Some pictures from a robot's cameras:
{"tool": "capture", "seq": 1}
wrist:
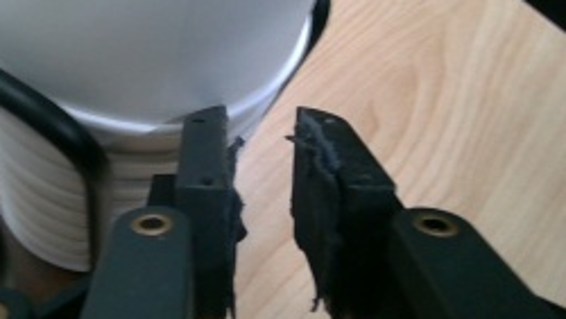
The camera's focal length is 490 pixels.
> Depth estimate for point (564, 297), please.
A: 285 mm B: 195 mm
A
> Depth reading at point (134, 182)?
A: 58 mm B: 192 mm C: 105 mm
C
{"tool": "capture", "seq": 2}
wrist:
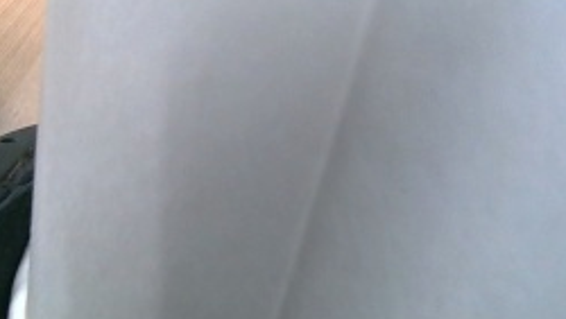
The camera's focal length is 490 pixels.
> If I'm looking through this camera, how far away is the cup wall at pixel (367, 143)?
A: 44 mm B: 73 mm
A
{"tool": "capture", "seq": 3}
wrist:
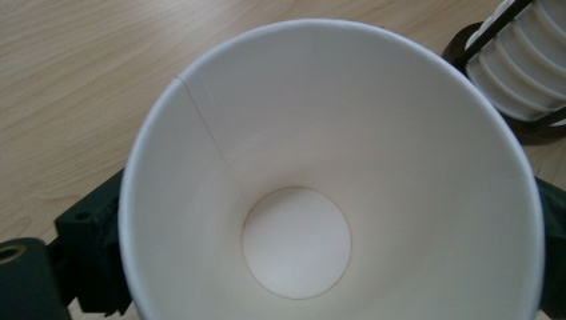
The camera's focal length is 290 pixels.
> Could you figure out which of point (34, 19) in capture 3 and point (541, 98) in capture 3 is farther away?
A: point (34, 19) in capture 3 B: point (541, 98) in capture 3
A
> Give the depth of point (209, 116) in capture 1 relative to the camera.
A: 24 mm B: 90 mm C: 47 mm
B
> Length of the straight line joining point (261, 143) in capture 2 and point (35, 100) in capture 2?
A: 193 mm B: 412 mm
A
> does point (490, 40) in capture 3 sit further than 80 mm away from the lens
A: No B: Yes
B
